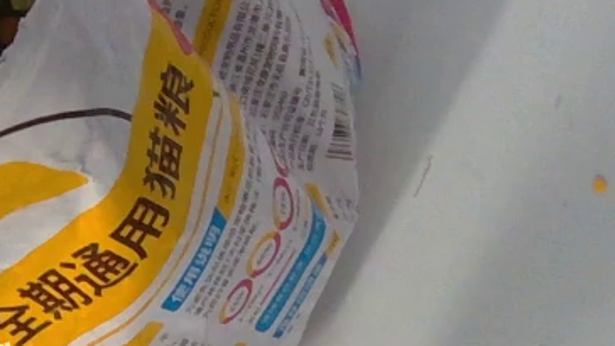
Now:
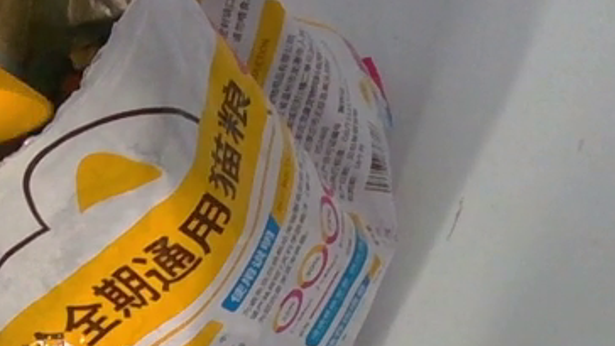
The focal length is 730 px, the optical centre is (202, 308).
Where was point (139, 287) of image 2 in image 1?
[69, 291]
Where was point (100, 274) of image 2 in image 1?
[25, 277]
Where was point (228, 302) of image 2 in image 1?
[169, 303]
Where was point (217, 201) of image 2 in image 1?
[153, 204]
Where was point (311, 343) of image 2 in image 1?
[262, 327]
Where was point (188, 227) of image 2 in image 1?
[120, 233]
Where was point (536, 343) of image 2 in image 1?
[497, 308]
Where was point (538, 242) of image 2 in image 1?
[506, 203]
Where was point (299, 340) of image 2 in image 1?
[249, 326]
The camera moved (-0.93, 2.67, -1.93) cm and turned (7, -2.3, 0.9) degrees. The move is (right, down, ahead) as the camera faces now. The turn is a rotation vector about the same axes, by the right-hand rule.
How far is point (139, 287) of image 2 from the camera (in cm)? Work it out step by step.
Same point in image 1: (69, 291)
Lens distortion: small
Corrected for the turn = (69, 291) rotated by (-7, 2.3, -0.9) degrees = (99, 382)
Disparity in y = 382 − 287 = 95 px
Pixels from centre = 382 − 308 = 74 px
Depth = (focal length × move down − pixels from centre × move ahead) ÷ disparity = (730 × 2.67 − 74 × (-1.93)) ÷ 95 = (1949.1 − (-142.82)) ÷ 95 = 2091.92 ÷ 95 = 22.0 cm
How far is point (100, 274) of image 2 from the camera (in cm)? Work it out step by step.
Same point in image 1: (25, 277)
Lens distortion: small
Corrected for the turn = (25, 277) rotated by (-7, 2.3, -0.9) degrees = (56, 369)
Disparity in y = 369 − 274 = 95 px
Pixels from centre = 369 − 308 = 61 px
Depth = (focal length × move down − pixels from centre × move ahead) ÷ disparity = (730 × 2.67 − 61 × (-1.93)) ÷ 95 = (1949.1 − (-117.73)) ÷ 95 = 2066.83 ÷ 95 = 21.8 cm
